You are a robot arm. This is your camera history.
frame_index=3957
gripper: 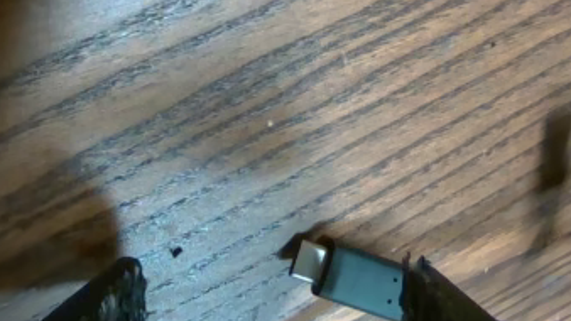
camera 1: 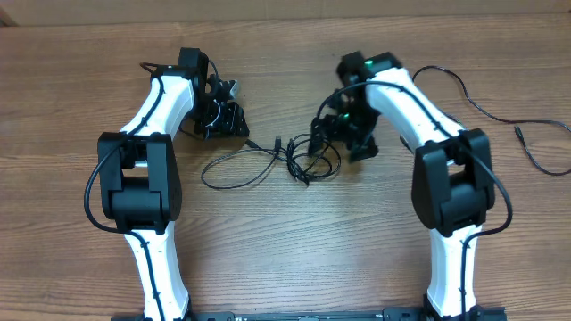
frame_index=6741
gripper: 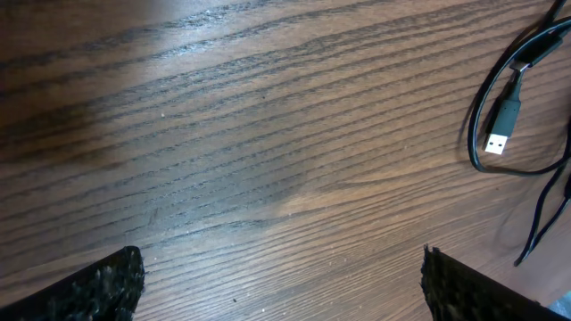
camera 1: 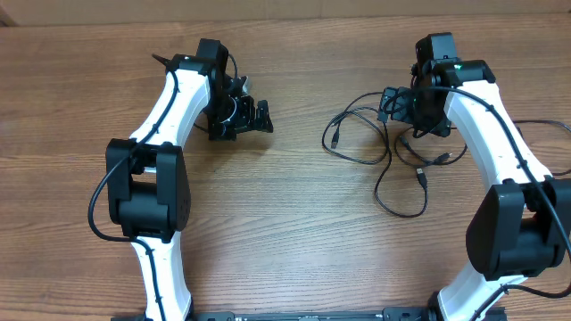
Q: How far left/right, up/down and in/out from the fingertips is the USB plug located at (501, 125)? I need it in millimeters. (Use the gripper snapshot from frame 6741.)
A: Right 151 mm, then up 7 mm, then forward 120 mm.
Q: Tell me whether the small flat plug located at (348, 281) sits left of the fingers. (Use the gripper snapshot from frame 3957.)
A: No.
